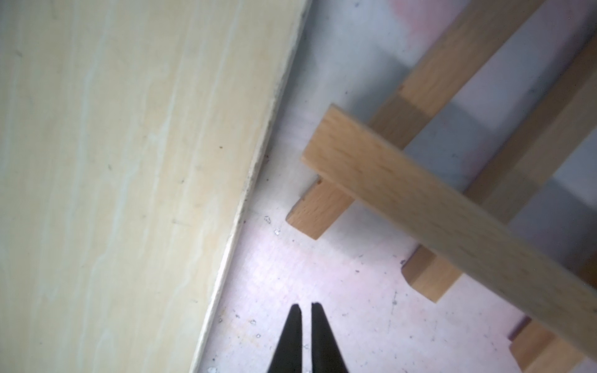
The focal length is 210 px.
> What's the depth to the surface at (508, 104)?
0.105 meters
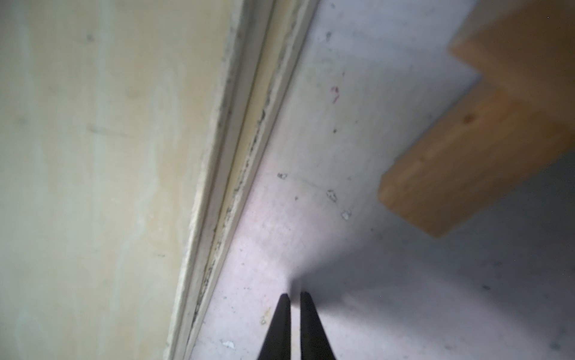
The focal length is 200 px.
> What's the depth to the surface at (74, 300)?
0.132 meters
